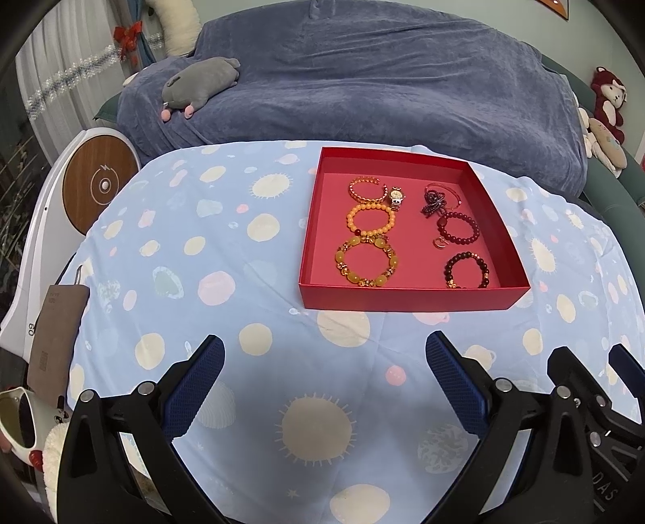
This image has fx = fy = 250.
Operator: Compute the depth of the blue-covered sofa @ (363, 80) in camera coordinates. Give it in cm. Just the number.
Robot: 88.2
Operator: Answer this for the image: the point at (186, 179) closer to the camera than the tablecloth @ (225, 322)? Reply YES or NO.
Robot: NO.
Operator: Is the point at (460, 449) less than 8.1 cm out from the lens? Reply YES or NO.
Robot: NO.
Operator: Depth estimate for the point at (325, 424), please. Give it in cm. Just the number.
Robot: 18.2
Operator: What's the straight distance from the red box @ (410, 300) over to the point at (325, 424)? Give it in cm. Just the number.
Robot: 13.7
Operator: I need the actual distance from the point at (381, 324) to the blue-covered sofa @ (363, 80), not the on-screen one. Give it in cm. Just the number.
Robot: 109.4
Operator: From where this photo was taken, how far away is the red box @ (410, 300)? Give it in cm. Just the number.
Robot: 21.9
